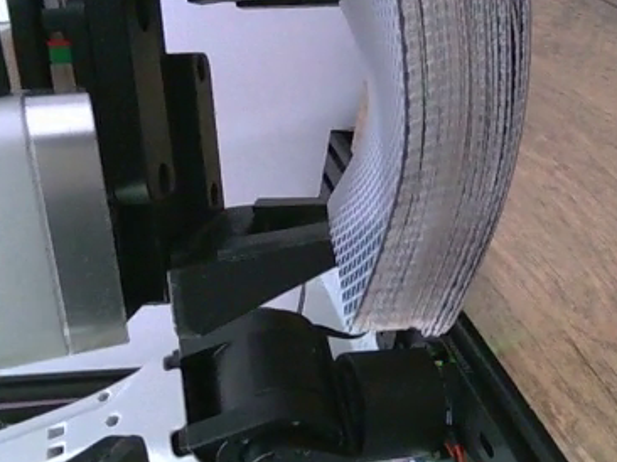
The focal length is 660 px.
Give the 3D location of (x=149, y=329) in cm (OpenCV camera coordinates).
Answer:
(-15.3, 9.6, 65.8)

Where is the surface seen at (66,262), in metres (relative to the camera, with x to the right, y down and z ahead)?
(-0.037, 0.005, 0.106)

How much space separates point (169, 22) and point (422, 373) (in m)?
0.351

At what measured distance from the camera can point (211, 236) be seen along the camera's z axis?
7.27 inches

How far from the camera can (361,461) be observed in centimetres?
35.4

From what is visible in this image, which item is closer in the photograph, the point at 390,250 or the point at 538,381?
the point at 390,250

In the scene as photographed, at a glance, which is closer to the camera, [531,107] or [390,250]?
[390,250]

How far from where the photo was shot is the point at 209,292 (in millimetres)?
168

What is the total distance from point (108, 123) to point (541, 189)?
217 mm

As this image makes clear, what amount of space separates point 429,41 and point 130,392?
28.7cm

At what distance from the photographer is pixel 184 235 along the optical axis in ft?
0.613

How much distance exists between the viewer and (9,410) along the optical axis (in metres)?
0.619

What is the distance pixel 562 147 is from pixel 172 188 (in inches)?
7.62

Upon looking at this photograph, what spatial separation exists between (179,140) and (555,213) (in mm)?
182

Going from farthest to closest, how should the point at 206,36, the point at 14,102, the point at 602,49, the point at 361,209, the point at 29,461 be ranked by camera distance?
the point at 206,36
the point at 29,461
the point at 602,49
the point at 361,209
the point at 14,102

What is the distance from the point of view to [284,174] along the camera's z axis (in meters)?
0.642

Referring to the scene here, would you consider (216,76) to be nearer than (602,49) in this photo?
No

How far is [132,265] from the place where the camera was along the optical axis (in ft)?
0.559

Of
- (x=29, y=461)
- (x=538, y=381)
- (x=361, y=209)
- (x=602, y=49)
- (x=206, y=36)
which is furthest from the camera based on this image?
(x=206, y=36)

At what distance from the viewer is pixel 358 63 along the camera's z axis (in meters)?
0.593

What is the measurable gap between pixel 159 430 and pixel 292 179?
1.183 ft

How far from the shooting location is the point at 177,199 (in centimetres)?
18.5

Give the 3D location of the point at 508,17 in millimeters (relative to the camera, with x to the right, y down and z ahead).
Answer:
(33, -35, 105)
